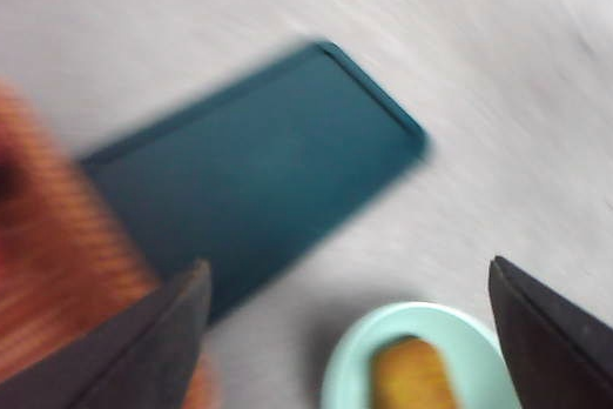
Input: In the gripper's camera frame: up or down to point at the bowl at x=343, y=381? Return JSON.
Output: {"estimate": "down"}
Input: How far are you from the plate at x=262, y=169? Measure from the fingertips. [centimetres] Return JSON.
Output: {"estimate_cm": 30.9}
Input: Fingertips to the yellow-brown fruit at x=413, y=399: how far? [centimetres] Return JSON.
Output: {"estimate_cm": 23.0}
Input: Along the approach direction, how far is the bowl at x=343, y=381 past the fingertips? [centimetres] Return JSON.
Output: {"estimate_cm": 16.9}
